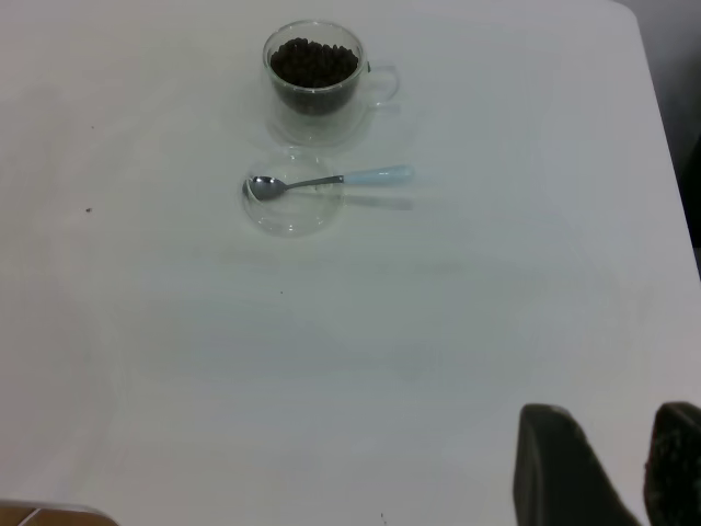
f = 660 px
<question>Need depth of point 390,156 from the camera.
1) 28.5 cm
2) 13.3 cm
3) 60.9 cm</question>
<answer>3)</answer>
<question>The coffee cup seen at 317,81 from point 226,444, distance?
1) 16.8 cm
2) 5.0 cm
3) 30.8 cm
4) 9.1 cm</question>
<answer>3)</answer>
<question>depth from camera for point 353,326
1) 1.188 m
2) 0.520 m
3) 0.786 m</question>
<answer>2)</answer>
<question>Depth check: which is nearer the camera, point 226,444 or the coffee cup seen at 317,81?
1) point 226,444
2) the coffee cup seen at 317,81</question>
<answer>1)</answer>
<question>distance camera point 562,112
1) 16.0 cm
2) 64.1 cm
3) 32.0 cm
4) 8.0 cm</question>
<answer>2)</answer>
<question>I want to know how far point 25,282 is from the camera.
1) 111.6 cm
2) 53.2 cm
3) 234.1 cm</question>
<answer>2)</answer>
